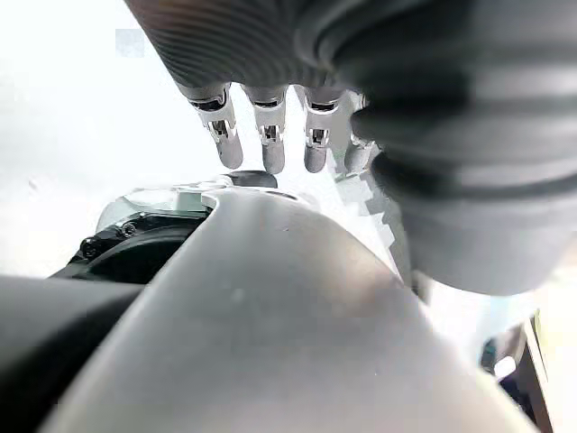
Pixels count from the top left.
Query: Pixel (x=201, y=59) — depth? A rough figure will do. Spell it out.
Result: eight centimetres
Query: Pixel (x=123, y=38) — depth? A rough figure will do. Spell it out.
Result: fifty-six centimetres
Query: Pixel (x=214, y=71) — depth? A rough figure will do. Spell it out.
Result: eight centimetres
Query: Pixel (x=196, y=260) — depth? A rough figure will do. Spell it out.
Result: ten centimetres
Query: Pixel (x=433, y=408) — depth? A rough figure will do. Spell it out.
Result: seven centimetres
Query: Pixel (x=77, y=339) — depth? A rough figure will do. Spell it out.
Result: eight centimetres
Query: Can you tell how far pixel (x=147, y=89) is from the camera? A rough figure will do. Spell it out.
Result: sixty centimetres
